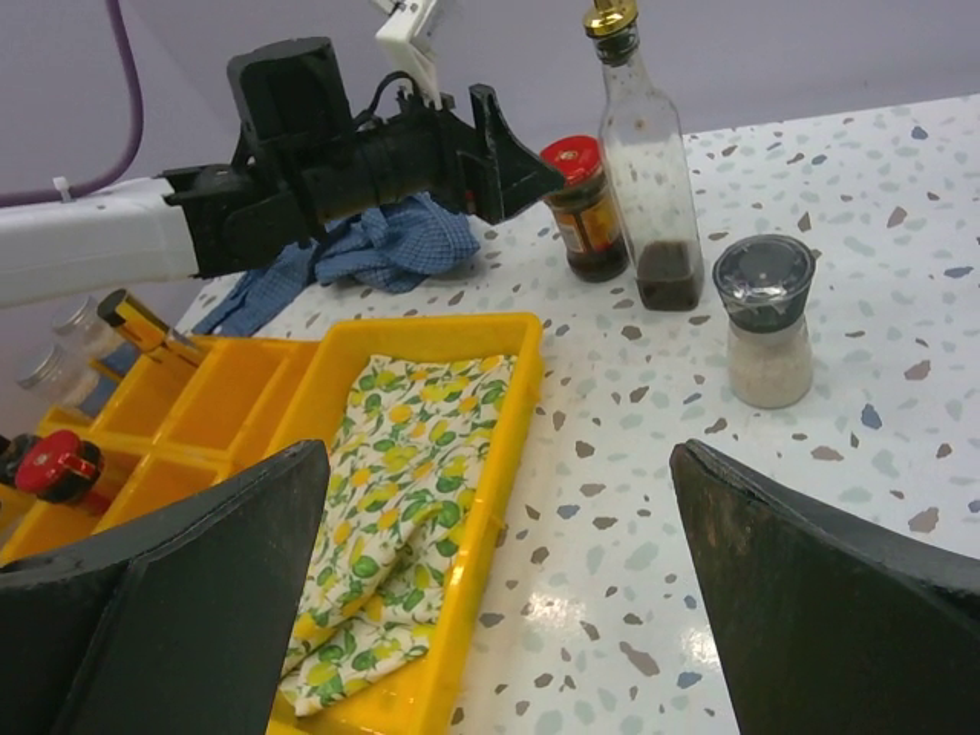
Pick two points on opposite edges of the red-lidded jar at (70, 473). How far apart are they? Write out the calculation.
Physical span ≈ 6.0 cm
Edges: (56, 502), (86, 442)
Span in pixels = √((86 − 56)² + (502 − 442)²) = 67 px
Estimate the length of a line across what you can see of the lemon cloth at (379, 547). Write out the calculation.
Physical span ≈ 31.4 cm
Edges: (333, 702), (435, 365)
Span in pixels = √((435 − 333)² + (702 − 365)²) = 352 px
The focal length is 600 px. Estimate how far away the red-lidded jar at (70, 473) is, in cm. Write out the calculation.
Depth = focal length × physical span ÷ span in pixels = 600 × 6.0 ÷ 67 = 53.7 cm
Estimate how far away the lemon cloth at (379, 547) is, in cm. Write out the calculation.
Depth = focal length × physical span ÷ span in pixels = 600 × 31.4 ÷ 352 = 53.5 cm
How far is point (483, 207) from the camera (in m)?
0.47
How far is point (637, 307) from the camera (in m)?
0.59
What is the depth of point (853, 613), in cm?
7.0
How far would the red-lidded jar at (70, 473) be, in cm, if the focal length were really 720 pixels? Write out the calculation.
Depth = focal length × physical span ÷ span in pixels = 720 × 6.0 ÷ 67 = 64.5 cm
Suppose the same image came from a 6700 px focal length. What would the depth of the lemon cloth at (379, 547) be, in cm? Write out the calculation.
Depth = focal length × physical span ÷ span in pixels = 6700 × 31.4 ÷ 352 = 597.7 cm
